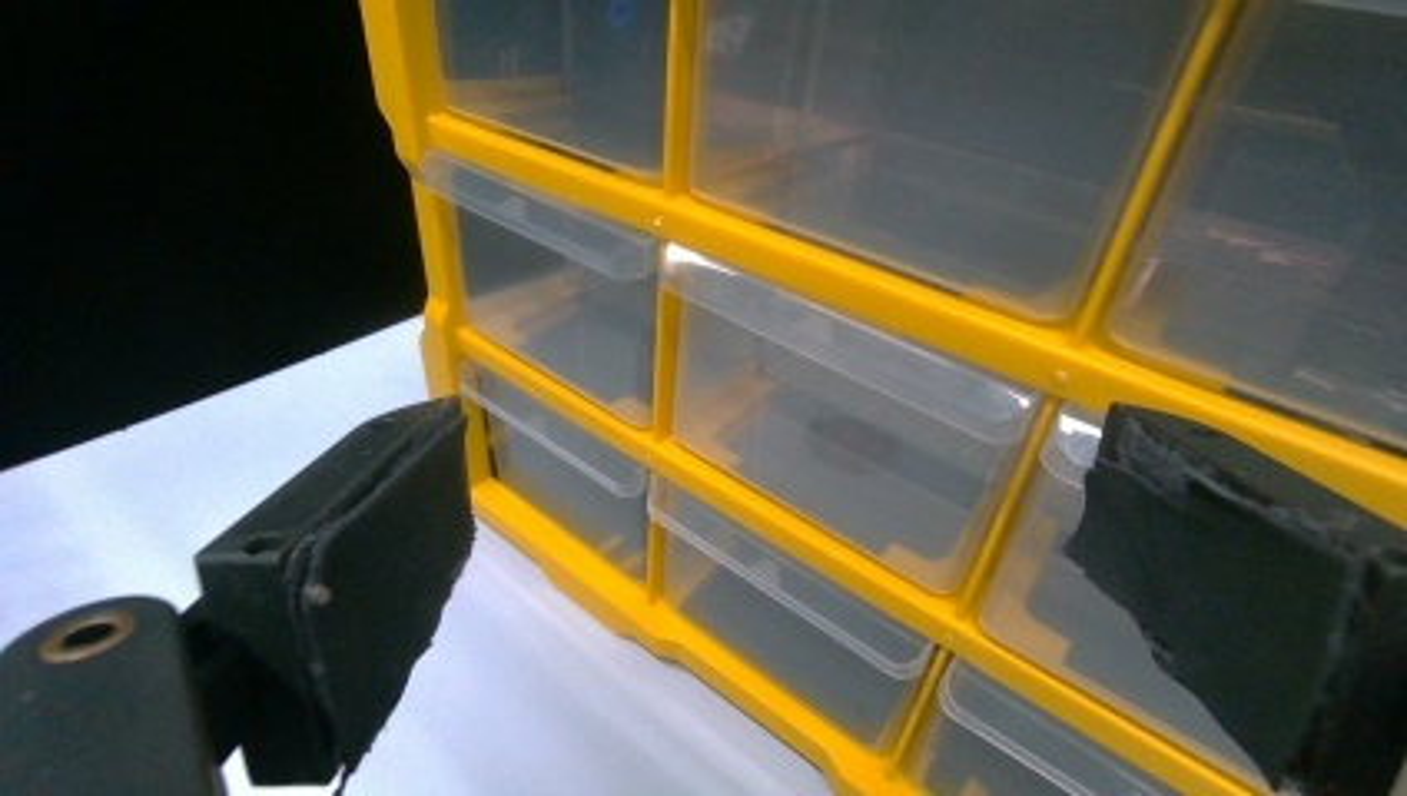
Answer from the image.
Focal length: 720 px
(1) From this vantage point, how far off is the drawer at (857, 422)?
(A) 0.434 meters (B) 0.148 meters (C) 0.304 meters (D) 0.212 meters
Solution: D
(2) How long is the drawer at (857, 422) from one end to the other?
(A) 0.243 meters (B) 0.111 meters
Solution: B
